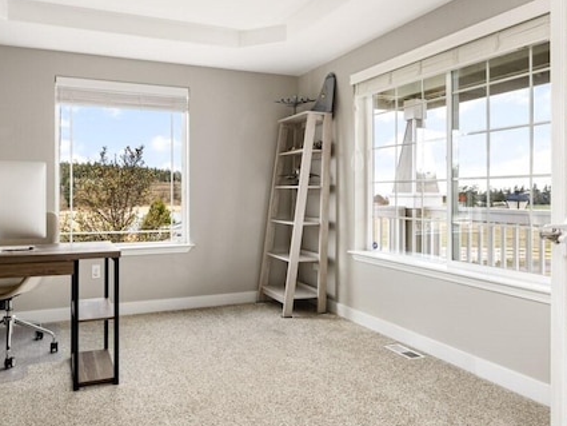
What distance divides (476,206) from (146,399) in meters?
2.34

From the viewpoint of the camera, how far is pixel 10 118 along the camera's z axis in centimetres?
377

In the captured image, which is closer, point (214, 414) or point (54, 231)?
point (214, 414)

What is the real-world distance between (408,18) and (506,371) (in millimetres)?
2400

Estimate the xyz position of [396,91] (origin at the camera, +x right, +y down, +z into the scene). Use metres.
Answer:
(0.90, -0.98, 3.80)

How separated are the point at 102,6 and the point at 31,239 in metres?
1.83

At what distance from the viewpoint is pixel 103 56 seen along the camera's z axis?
13.5 feet

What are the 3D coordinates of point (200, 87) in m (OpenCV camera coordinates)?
(-0.83, -1.25, 4.55)

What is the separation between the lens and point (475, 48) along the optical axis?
2973 mm

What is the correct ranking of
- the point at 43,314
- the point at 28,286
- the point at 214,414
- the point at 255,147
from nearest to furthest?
the point at 214,414
the point at 28,286
the point at 43,314
the point at 255,147

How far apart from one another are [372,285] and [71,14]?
3211 millimetres

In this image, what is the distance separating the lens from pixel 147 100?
4.34 m

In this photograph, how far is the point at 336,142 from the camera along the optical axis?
4377mm

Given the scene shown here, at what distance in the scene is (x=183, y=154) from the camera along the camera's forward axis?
4.56 meters

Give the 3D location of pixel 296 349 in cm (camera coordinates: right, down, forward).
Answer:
(9, 98, 342)

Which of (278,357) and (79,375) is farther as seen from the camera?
(278,357)

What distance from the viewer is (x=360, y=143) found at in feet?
13.5

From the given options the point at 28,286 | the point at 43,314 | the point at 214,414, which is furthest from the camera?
the point at 43,314

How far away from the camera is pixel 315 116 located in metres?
4.31

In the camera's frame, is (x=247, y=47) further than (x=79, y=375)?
Yes

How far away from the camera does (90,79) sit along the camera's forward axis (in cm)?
407

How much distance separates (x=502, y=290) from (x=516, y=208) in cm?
49

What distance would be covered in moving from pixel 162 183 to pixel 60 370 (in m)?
2.08
